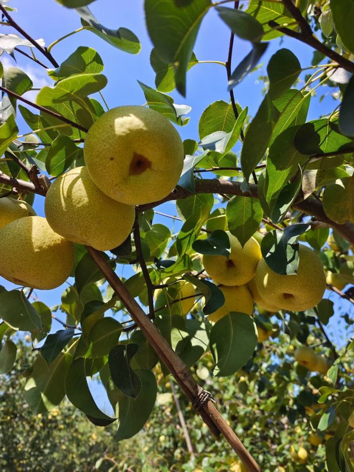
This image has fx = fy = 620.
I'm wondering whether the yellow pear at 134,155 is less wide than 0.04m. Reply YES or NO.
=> NO
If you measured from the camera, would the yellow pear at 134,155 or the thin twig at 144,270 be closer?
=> the yellow pear
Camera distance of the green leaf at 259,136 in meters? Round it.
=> 0.48m
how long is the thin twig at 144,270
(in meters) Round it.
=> 0.10m
